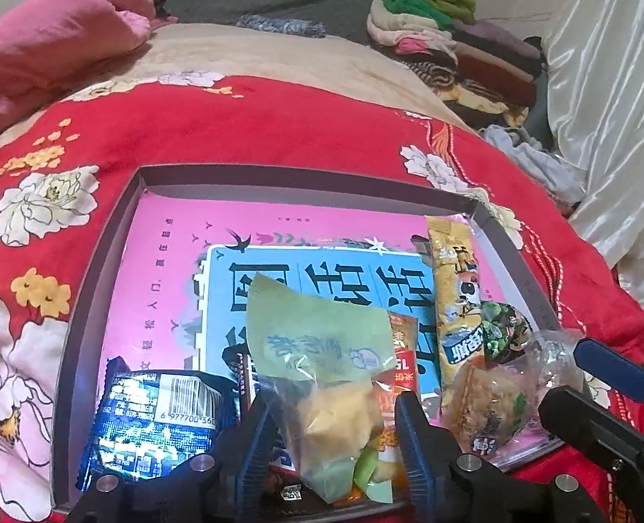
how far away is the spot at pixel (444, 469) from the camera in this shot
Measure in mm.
67 mm.
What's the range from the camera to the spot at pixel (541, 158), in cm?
116.0 cm.
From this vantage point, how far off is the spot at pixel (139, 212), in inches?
8.3 in.
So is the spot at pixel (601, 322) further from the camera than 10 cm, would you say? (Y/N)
Y.
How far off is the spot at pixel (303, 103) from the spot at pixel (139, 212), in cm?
32.7 cm.
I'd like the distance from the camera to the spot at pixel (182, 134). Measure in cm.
32.0 cm.
